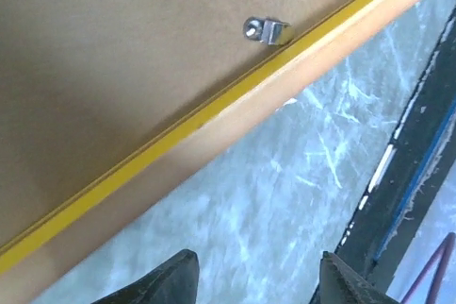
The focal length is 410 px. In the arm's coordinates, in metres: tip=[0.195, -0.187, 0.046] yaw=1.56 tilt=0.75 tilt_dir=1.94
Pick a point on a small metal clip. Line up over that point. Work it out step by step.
Small metal clip: at (270, 31)
Where the gripper would land: (194, 202)
Error right in the picture ~ 0.030 m
Error up in the picture ~ 0.067 m
Picture right, in the arm's axes = (cos(yaw), sin(yaw)) = (cos(1.56), sin(1.56)) = (0.011, 1.000)
Picture up, in the arm's axes = (-sin(yaw), cos(yaw)) = (-1.000, 0.011)
Move = error right * picture right + error up * picture up = 0.030 * (0.011, 1.000) + 0.067 * (-1.000, 0.011) = (-0.067, 0.031) m
Goal = tip + move = (0.195, -0.187) + (-0.067, 0.031) = (0.128, -0.156) m
Length of the move = sqrt((-0.067)**2 + 0.031**2) = 0.074 m
Already lined up (within 0.02 m)? 0.074 >= 0.02, so no
